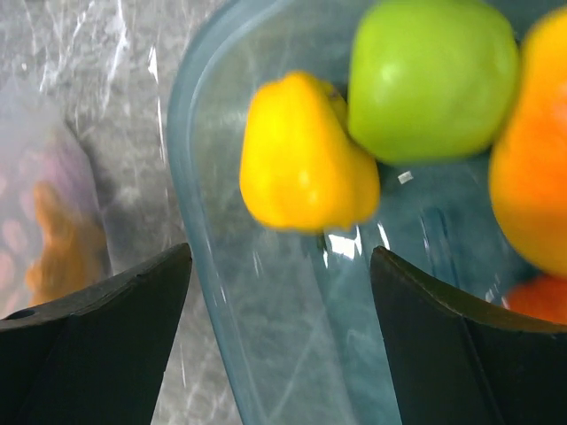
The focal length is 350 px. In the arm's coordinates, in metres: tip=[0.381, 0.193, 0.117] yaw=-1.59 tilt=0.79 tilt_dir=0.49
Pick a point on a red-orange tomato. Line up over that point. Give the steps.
Red-orange tomato: pixel (540, 298)
Where the gripper would land: (310, 234)
Offset right in the image ≈ 0.108 m
Offset up in the image ≈ -0.029 m
Image right, in the arm's axes = (cos(yaw), sin(yaw)) = (cos(-1.59), sin(-1.59)) = (-0.019, -1.000)
Image up, in the arm's axes = (-sin(yaw), cos(yaw)) = (1.000, -0.019)
Move = offset right * image right + offset up * image up = 0.108 * (-0.019, -1.000) + (-0.029) * (1.000, -0.019) = (-0.031, -0.107) m
New position = tip + move = (0.381, 0.193) + (-0.031, -0.107) = (0.350, 0.086) m
Distance to move = sqrt((-0.031)^2 + (-0.107)^2) = 0.111 m
Lined up to begin with (within 0.02 m)? 0.111 >= 0.02, so no
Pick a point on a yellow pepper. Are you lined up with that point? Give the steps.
Yellow pepper: pixel (310, 181)
Where the gripper would land: (310, 234)
Offset right in the image ≈ 0.000 m
Offset up in the image ≈ 0.027 m
Image right, in the arm's axes = (cos(yaw), sin(yaw)) = (cos(-1.59), sin(-1.59)) = (-0.019, -1.000)
Image up, in the arm's axes = (-sin(yaw), cos(yaw)) = (1.000, -0.019)
Move = offset right * image right + offset up * image up = 0.000 * (-0.019, -1.000) + 0.027 * (1.000, -0.019) = (0.027, -0.001) m
New position = tip + move = (0.381, 0.193) + (0.027, -0.001) = (0.408, 0.192) m
Distance to move = sqrt(0.027^2 + (-0.001)^2) = 0.027 m
Lined up (within 0.02 m)? 0.027 >= 0.02, so no
